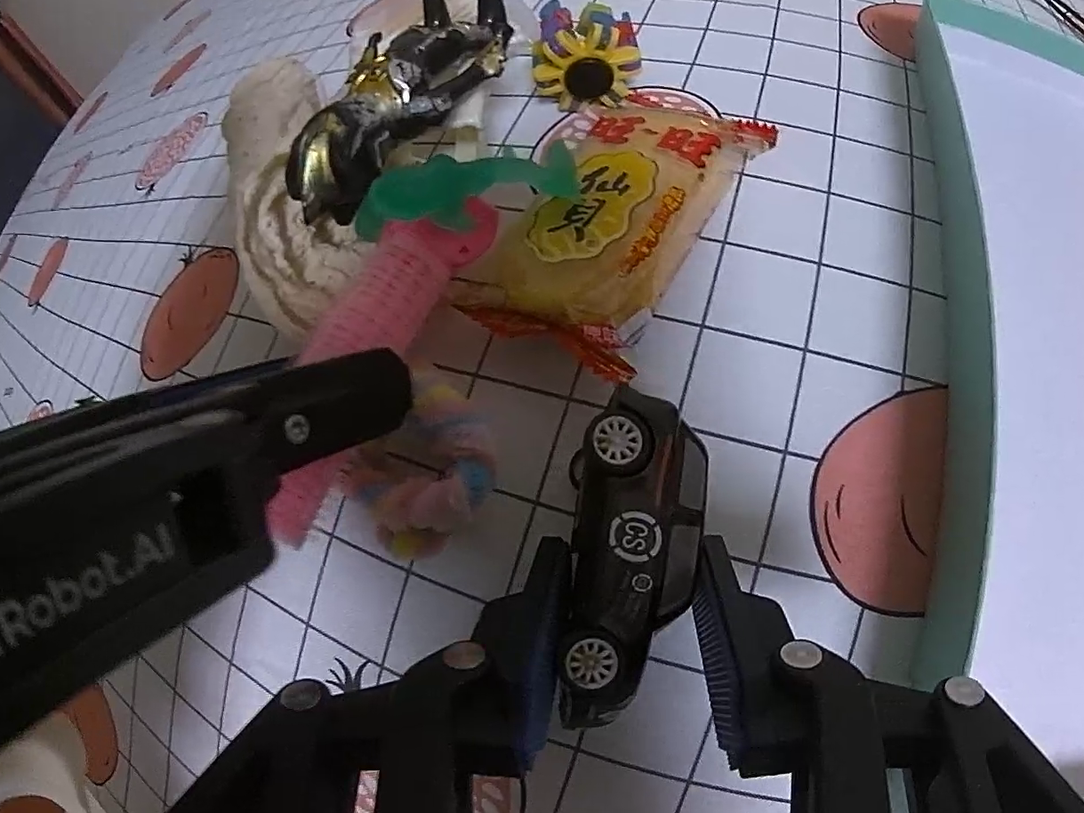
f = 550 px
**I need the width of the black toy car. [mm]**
about 25 mm

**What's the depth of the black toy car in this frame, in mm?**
about 107 mm

